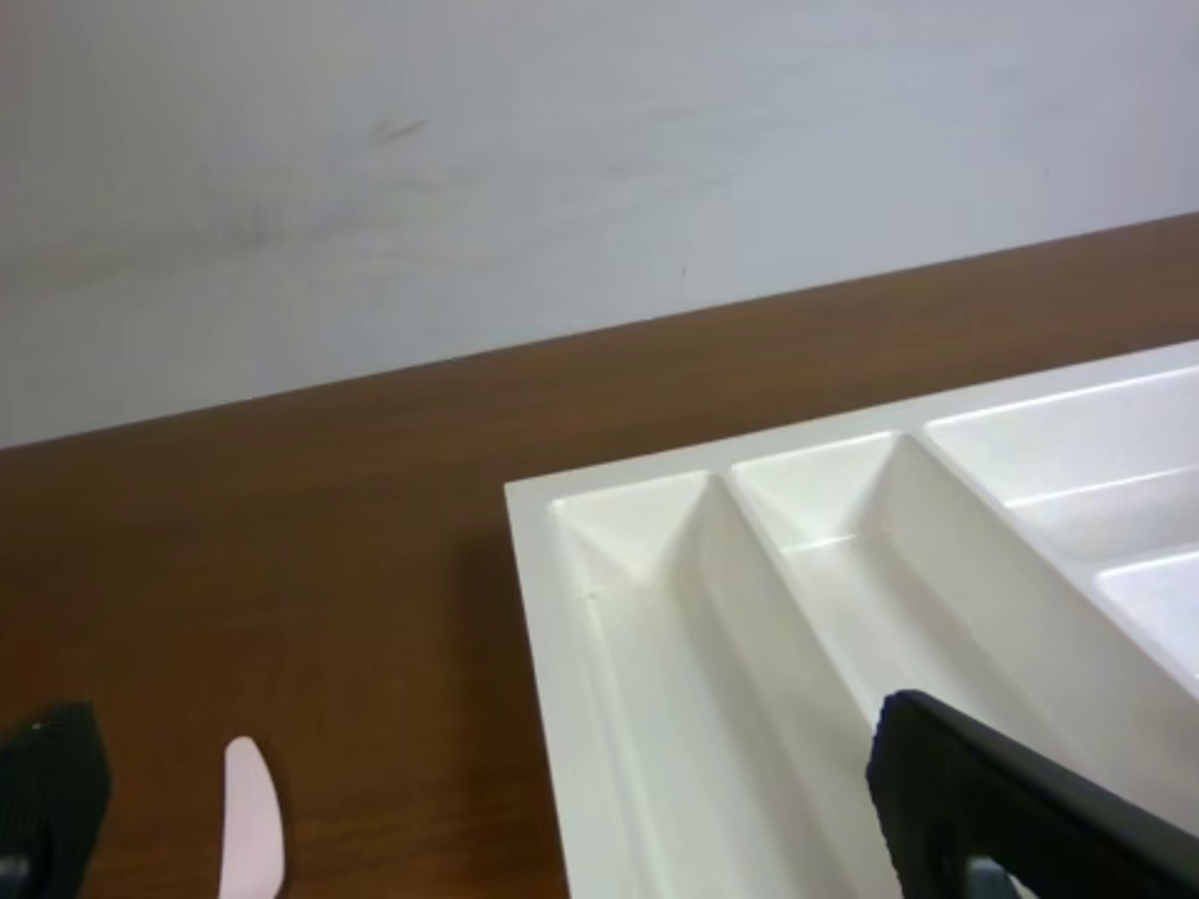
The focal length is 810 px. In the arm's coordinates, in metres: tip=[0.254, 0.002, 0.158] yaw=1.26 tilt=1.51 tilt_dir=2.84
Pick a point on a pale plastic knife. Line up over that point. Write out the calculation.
Pale plastic knife: at (253, 825)
Where the gripper would land: below the picture
Error right in the picture: about -0.119 m
Error up in the picture: about 0.120 m
Picture right, in the arm's axes = (cos(yaw), sin(yaw)) = (cos(1.26), sin(1.26)) = (0.306, 0.952)
Picture up, in the arm's axes = (-sin(yaw), cos(yaw)) = (-0.952, 0.306)
Move = error right * picture right + error up * picture up = -0.119 * (0.306, 0.952) + 0.120 * (-0.952, 0.306) = (-0.151, -0.077) m
Goal = tip + move = (0.254, 0.002) + (-0.151, -0.077) = (0.103, -0.075) m
Distance to move = sqrt((-0.151)^2 + (-0.077)^2) = 0.169 m
Already lined up (within 0.02 m)? 0.169 >= 0.02, so no
